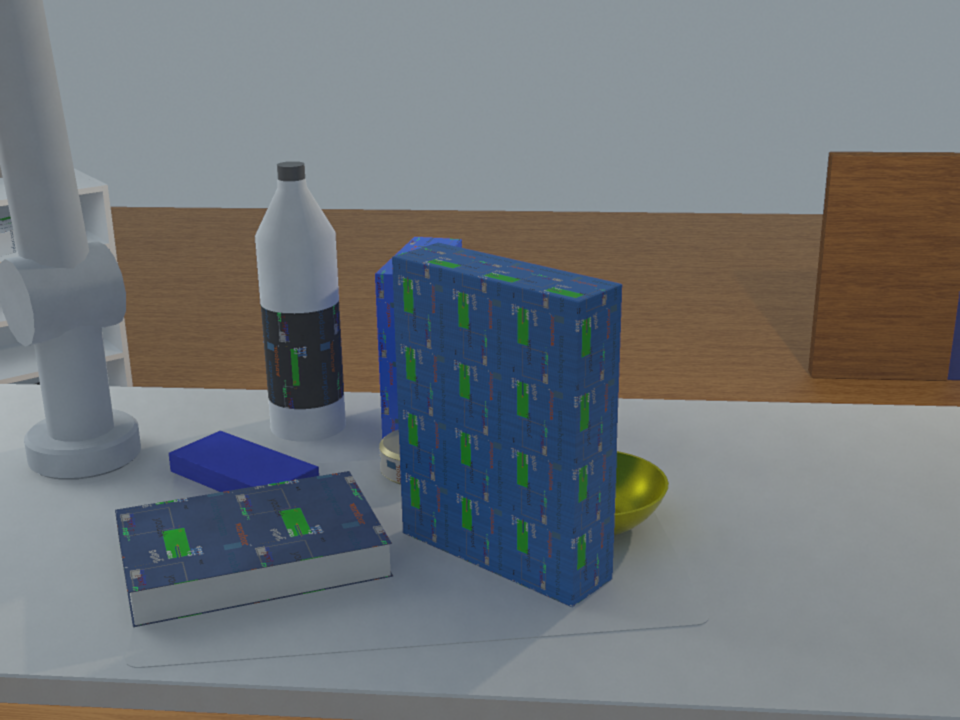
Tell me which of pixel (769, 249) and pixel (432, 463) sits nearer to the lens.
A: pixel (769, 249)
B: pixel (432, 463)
B
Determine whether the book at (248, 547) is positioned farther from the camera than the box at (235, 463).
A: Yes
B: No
B
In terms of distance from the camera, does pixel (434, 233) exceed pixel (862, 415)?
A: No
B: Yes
B
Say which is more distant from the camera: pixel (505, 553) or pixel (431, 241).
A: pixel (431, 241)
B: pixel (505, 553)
A
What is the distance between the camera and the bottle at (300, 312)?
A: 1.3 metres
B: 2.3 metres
A
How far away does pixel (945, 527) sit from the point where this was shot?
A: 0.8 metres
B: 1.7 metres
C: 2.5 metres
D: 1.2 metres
D
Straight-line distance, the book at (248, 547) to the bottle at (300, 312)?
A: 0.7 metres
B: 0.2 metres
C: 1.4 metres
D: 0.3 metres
D
